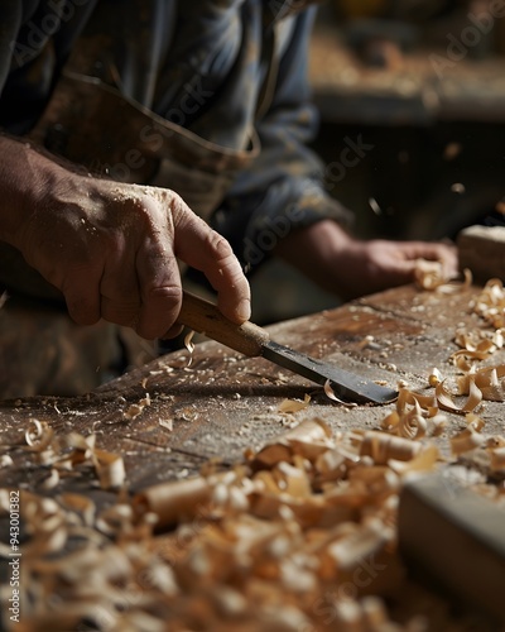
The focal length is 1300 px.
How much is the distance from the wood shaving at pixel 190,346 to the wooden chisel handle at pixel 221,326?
5.5 cm.
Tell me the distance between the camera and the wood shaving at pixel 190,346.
107.0 cm.
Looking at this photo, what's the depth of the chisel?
102.4 cm.
